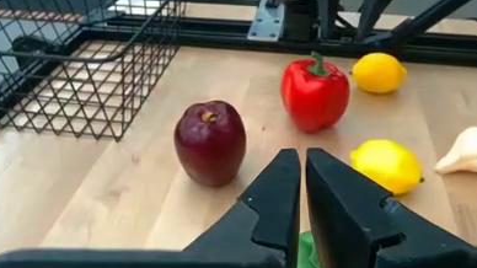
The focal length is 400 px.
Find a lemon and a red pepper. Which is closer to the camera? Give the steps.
Lemon: at (384, 160), depth ≈ 38.4 cm
Red pepper: at (315, 85), depth ≈ 43.8 cm
Compare the depths: 38.4 < 43.8
Answer: lemon
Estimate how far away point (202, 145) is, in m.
0.369
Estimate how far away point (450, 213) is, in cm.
38.4
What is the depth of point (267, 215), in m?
0.069
